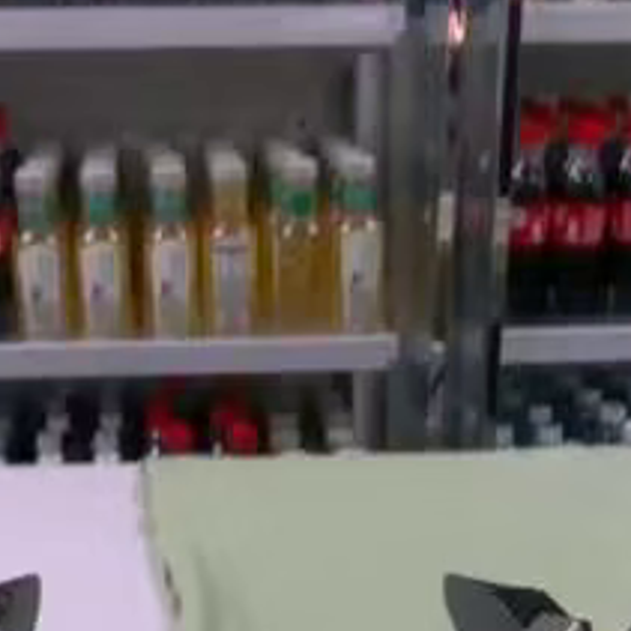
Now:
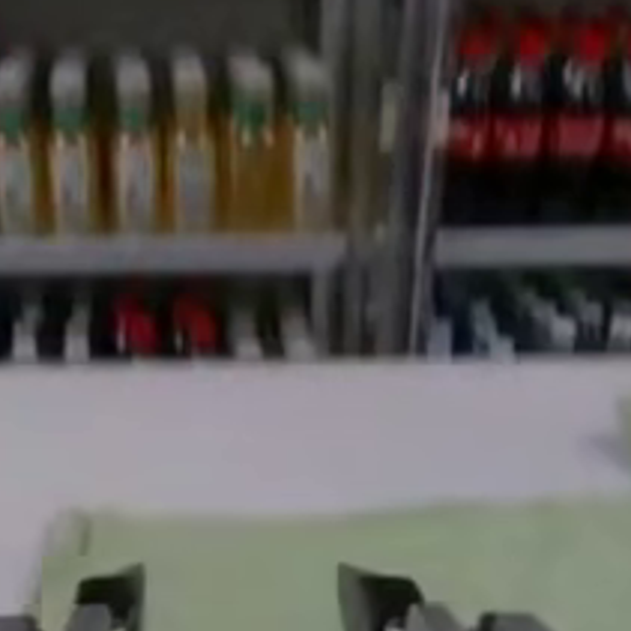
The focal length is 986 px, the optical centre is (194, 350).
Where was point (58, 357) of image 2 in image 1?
[86, 463]
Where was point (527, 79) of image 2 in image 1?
[585, 164]
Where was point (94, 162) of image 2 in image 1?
[126, 258]
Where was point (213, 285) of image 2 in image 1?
[254, 391]
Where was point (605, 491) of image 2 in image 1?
out of view
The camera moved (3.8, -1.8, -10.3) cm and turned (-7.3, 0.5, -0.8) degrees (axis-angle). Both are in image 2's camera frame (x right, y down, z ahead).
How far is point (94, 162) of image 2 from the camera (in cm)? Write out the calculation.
In image 1: (126, 258)
Lens distortion: small
Without the rotation = (126, 258) rotated by (7.3, -0.5, 0.8) degrees = (118, 128)
Parallax in y = 128 - 162 = -34 px
Pixels from centre = 128 - 350 = -222 px
Depth = (focal length · move down - pixels from centre · move ahead) / parallax = (986 · (-1.8) - (-222) · (-10.3)) / (-34) = (-1774.8 - 2286.6) / (-34) = -4061.4 / (-34) = 119.5 cm
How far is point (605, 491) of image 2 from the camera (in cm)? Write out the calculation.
In image 1: out of view, so can't triangulate
Depth by eye ≈ 57.6 cm
